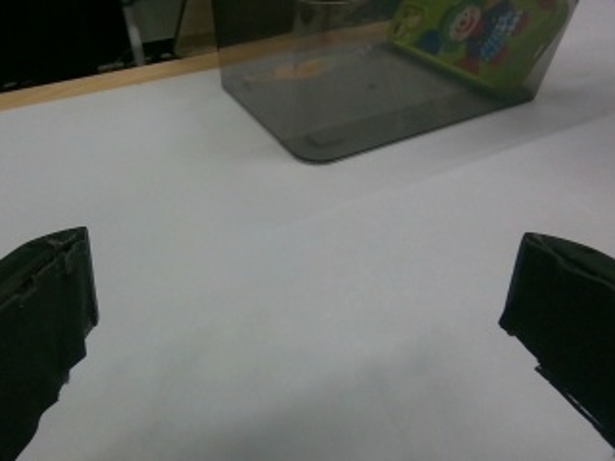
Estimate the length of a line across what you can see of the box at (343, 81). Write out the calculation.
Physical span ≈ 25.5 cm
Edges: (221, 81), (541, 81)
Span in pixels = 541 − 221 = 320 px
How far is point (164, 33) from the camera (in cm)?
160.4
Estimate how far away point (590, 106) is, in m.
0.327
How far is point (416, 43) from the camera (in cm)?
25.0
